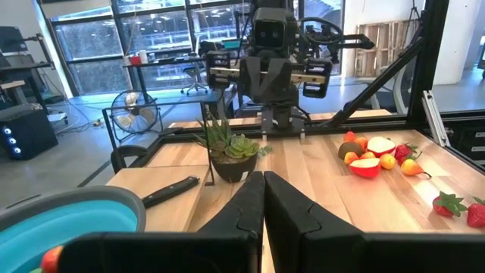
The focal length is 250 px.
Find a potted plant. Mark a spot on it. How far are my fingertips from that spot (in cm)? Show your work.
Where the fingertips would meet: at (266, 181), depth ≈ 11.0 cm
Potted plant: at (235, 151), depth ≈ 50.4 cm
Ahead = object depth - fingertip depth = 50.4 - 11.0 = 39.4 cm
Right of the fingertips ≈ -2.8 cm
Down from the fingertips ≈ 0.6 cm
Total distance = √(ahead² + right² + down²) = √(39.4² + (-2.8)² + 0.6²) = 39.5 cm
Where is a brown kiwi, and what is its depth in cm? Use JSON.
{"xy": [349, 147], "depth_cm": 55.8}
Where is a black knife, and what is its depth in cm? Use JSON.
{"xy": [174, 189], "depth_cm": 41.8}
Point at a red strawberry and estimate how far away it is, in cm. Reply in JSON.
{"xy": [449, 208], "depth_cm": 36.4}
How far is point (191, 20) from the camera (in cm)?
382.1
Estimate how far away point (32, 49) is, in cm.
349.4
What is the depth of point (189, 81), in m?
3.887
